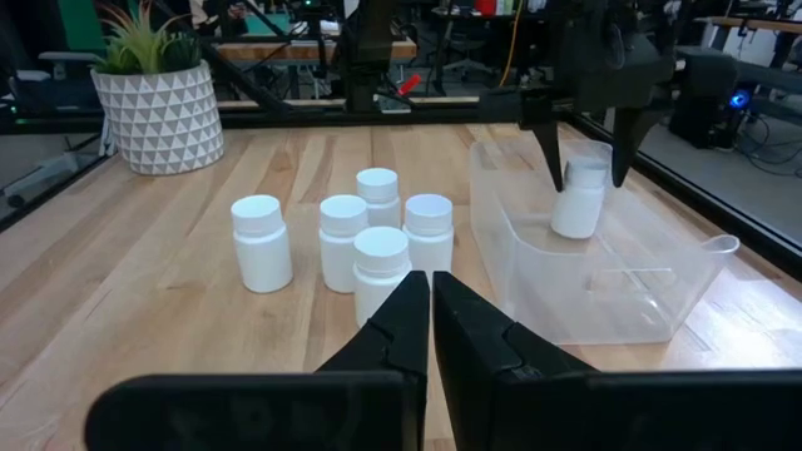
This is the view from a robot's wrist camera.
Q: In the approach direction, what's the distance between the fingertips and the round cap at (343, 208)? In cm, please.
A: Around 19.2 centimetres to go.
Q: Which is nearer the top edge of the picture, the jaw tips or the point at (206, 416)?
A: The jaw tips are closer to the top edge than the point at (206, 416).
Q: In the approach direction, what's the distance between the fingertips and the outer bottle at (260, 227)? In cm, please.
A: Around 18.4 centimetres to go.
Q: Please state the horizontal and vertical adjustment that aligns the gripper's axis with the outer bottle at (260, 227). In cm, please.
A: Shift 11.3 centimetres left and 5.2 centimetres down.
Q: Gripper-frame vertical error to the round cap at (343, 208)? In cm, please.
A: It's 4.0 centimetres down in the gripper's frame.
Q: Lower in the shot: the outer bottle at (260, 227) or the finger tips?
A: The finger tips are lower in the shot.
